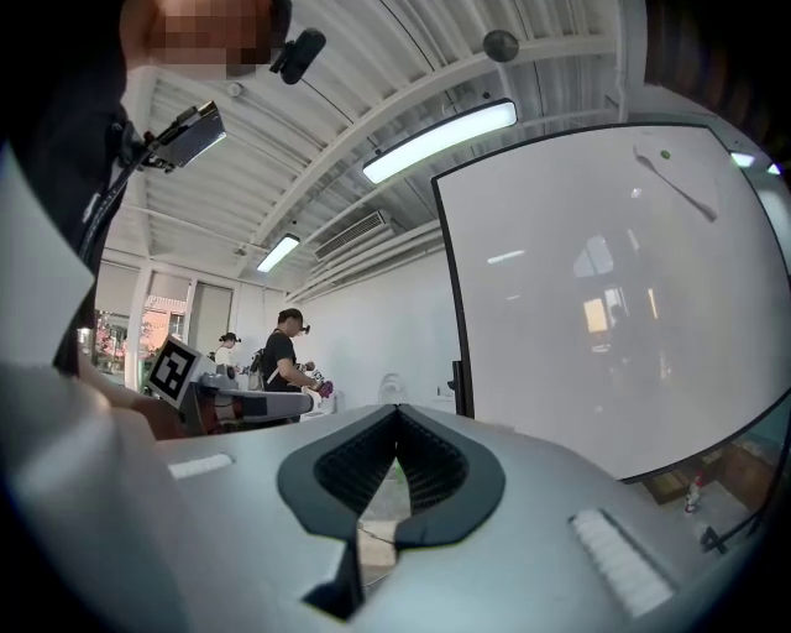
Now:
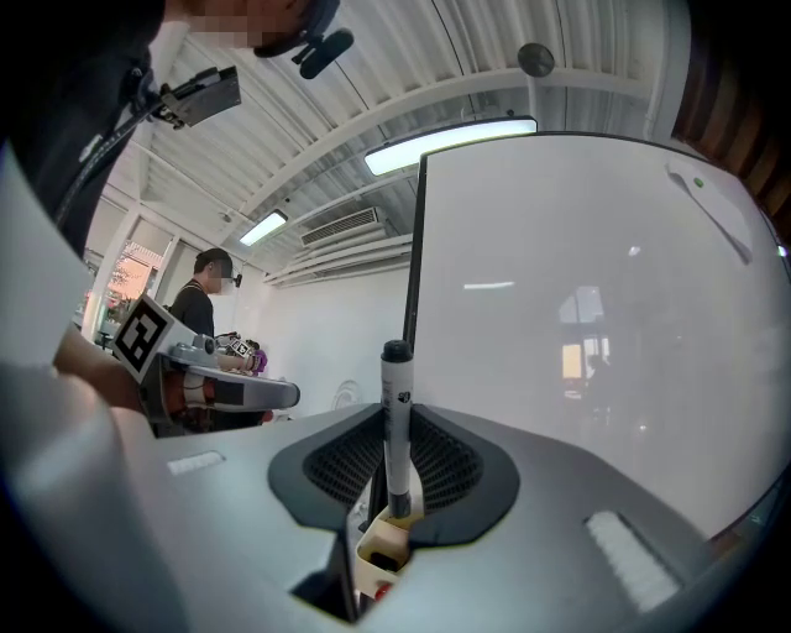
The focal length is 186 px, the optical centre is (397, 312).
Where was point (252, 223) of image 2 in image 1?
[266, 250]
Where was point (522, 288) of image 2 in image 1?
[526, 281]
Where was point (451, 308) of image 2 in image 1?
[485, 301]
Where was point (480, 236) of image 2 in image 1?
[493, 249]
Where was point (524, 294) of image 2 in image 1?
[528, 285]
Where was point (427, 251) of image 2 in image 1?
[459, 264]
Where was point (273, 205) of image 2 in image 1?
[282, 230]
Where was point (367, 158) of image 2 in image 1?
[365, 170]
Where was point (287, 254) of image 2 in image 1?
[303, 270]
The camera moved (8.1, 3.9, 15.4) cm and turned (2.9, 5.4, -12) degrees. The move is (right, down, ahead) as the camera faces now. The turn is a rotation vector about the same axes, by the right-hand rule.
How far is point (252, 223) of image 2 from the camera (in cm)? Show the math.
Match in image 1: (266, 250)
Lens distortion: too large to triangulate
Depth by eye ≈ 210.1 cm
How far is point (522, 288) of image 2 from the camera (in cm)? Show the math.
Match in image 1: (526, 281)
Lens distortion: too large to triangulate
Depth by eye ≈ 22.6 cm
